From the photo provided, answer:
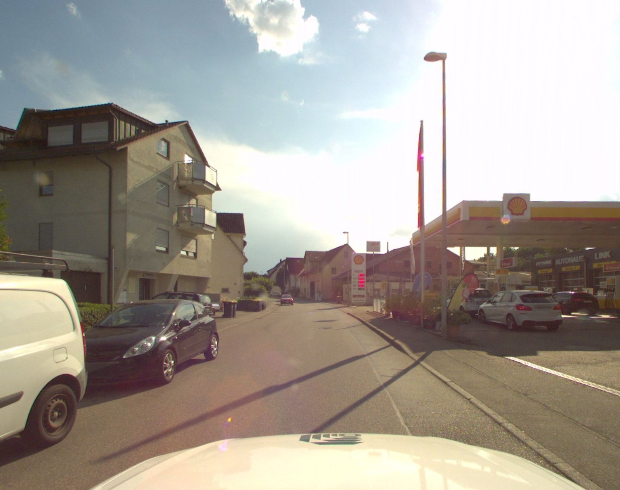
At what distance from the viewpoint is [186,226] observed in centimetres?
2414

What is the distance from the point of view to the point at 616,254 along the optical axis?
92.3 ft

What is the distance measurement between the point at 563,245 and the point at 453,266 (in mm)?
38937

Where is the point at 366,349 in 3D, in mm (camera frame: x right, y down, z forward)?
(1557, 2837, 10016)

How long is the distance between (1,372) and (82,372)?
110 centimetres

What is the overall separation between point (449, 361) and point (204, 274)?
2233cm

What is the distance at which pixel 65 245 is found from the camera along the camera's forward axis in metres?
20.7

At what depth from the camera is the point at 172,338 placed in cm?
679

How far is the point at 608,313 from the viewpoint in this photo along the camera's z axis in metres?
21.5

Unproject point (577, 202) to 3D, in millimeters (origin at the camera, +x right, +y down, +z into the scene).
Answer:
(11996, -1832, 16753)

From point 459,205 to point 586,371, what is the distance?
1163cm

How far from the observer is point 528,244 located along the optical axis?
25601 mm

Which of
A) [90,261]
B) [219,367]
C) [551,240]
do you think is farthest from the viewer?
[551,240]

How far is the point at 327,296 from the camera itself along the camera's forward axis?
71.4m

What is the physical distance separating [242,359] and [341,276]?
59.2 metres

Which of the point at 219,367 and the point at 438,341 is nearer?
the point at 219,367

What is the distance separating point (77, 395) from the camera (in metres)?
4.21

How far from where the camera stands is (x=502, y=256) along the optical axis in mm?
20882

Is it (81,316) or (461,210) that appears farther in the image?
(461,210)

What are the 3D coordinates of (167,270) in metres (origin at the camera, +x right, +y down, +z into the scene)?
(-8.56, 1.60, 22.99)

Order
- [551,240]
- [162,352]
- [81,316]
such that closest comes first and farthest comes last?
[81,316], [162,352], [551,240]

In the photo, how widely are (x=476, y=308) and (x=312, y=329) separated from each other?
8.84m

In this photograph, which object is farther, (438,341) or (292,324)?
(292,324)
